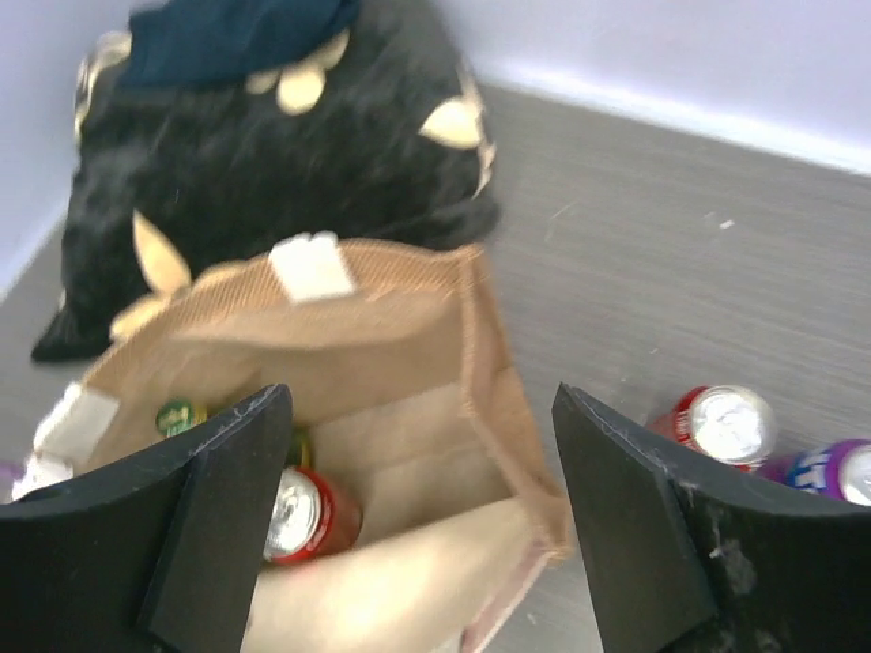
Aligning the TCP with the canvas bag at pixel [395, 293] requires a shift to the left.
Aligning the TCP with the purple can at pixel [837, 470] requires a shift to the right.
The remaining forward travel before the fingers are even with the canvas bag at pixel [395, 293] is 11.9 cm.
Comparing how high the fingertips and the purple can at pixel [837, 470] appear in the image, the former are higher.
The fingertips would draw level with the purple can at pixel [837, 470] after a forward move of 7.0 cm.
